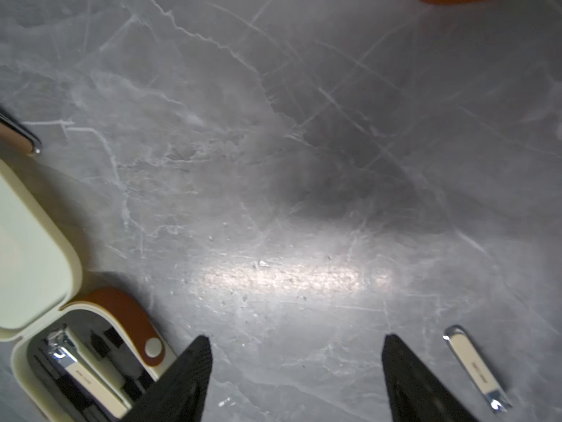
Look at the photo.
Would you be wrong to say the small cream-handled clipper at (457, 340) is in neither the centre nor the left of the picture?

No

Which way, right or left, is the wrong direction to pan the camera to centre the cream case at (6, 262)?

Right

